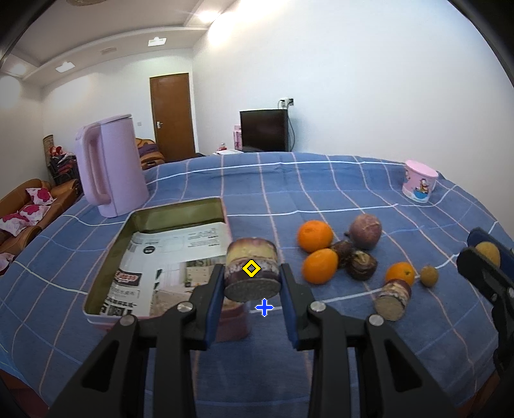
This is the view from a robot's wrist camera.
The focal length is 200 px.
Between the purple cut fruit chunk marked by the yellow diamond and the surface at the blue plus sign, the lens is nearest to the purple cut fruit chunk marked by the yellow diamond.
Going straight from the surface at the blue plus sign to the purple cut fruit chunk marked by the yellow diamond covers 3.9 inches.
